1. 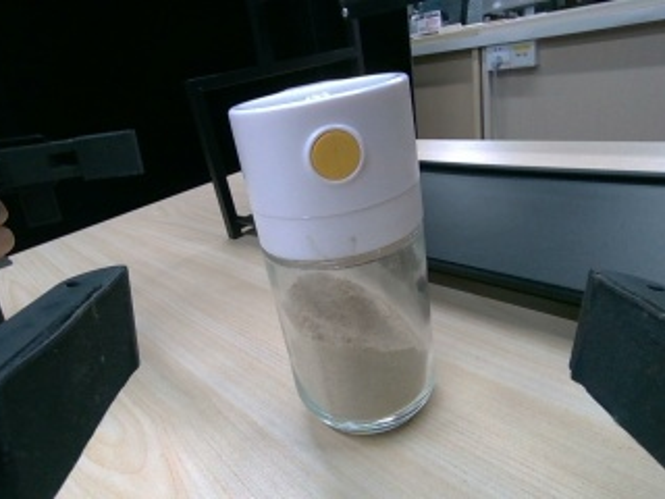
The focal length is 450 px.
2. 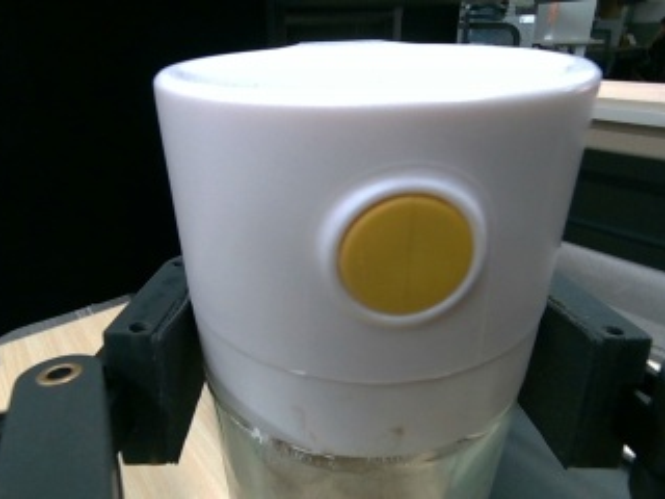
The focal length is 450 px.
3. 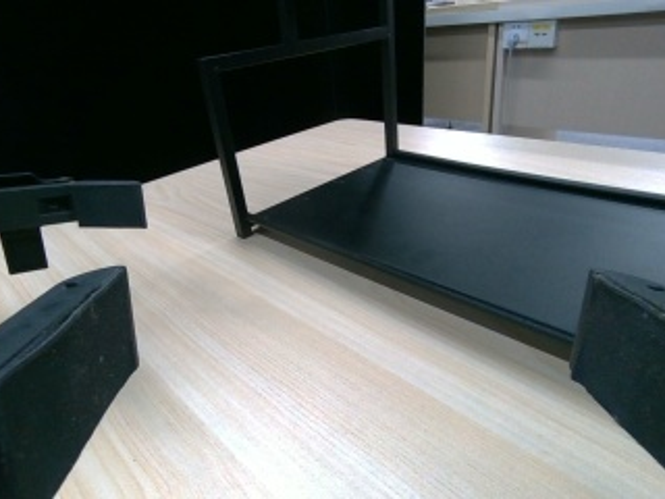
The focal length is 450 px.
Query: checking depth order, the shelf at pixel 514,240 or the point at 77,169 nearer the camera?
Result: the shelf at pixel 514,240
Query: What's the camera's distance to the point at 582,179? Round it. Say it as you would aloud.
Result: nineteen inches
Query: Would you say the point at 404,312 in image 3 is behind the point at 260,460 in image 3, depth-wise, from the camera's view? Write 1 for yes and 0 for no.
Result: 1
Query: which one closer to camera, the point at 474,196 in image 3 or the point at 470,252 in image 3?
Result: the point at 470,252 in image 3
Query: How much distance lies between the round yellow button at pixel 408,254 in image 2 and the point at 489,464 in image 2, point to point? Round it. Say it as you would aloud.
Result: two inches
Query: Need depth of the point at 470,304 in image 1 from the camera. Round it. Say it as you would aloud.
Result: eleven inches
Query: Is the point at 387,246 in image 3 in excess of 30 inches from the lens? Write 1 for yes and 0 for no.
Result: 0
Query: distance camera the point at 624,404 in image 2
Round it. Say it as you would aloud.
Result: three inches
